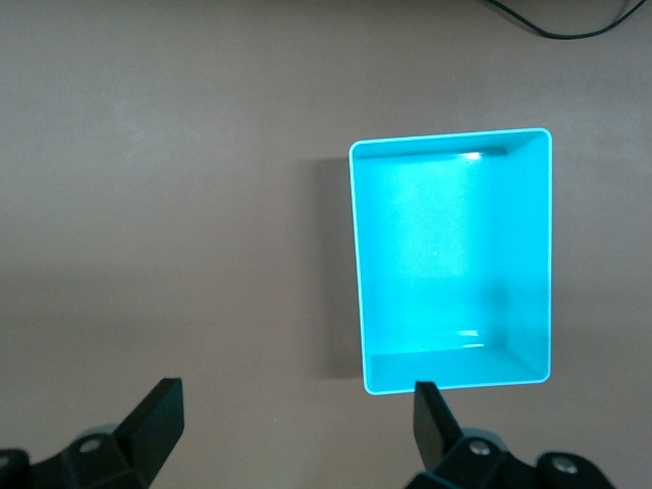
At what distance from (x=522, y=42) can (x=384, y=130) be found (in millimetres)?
227

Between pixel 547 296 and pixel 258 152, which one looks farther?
pixel 258 152

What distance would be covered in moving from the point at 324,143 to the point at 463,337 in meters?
0.358

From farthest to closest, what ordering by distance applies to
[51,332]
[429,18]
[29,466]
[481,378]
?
[51,332], [429,18], [481,378], [29,466]

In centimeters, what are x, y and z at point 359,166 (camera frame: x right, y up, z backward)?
(4.4, 11.4, -56.8)

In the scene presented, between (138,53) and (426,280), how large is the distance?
526mm

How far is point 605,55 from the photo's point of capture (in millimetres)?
549

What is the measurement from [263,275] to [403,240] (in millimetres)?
215

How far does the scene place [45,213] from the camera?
1.898 ft

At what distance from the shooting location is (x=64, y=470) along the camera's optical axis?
0.097 metres

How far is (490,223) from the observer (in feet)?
1.895

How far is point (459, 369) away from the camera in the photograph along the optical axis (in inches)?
21.26

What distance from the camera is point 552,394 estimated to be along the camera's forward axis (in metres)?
0.614

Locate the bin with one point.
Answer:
[362,264]

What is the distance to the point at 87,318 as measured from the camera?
0.600 metres

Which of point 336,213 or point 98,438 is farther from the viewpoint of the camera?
point 336,213

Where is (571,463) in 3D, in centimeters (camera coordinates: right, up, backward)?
(5.9, -5.2, -9.4)

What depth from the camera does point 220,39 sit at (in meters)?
0.546
